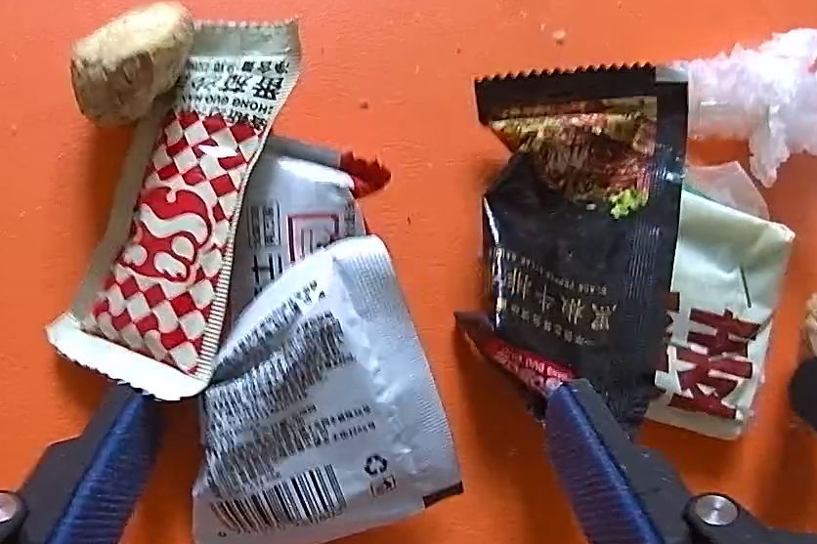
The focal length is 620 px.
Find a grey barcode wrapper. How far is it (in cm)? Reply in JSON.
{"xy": [322, 412], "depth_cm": 11.7}
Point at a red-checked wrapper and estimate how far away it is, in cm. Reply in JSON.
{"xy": [148, 311], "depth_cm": 12.3}
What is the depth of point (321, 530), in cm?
12.1
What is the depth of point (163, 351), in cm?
12.1
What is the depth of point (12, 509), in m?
0.073
